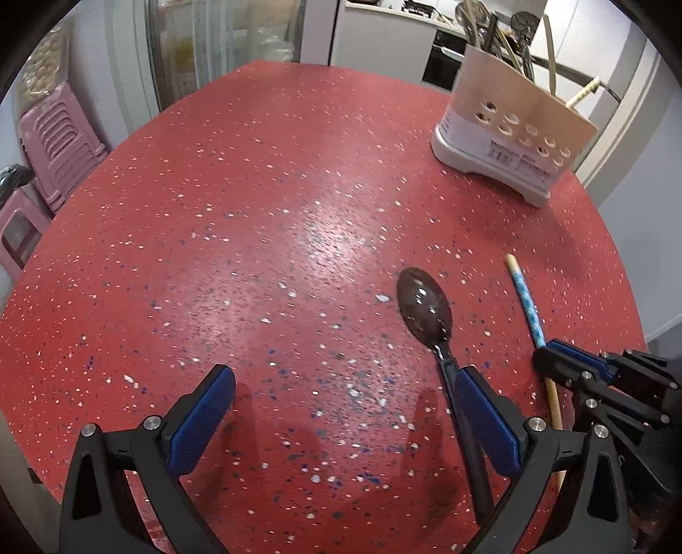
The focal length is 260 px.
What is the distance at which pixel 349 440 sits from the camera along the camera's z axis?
4.44 inches

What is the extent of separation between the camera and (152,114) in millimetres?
586

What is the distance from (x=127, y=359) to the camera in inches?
4.23

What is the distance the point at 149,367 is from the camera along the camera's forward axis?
109 mm

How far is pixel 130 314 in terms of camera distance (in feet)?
0.39

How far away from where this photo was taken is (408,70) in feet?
4.21

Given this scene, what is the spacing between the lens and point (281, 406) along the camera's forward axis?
11.5cm
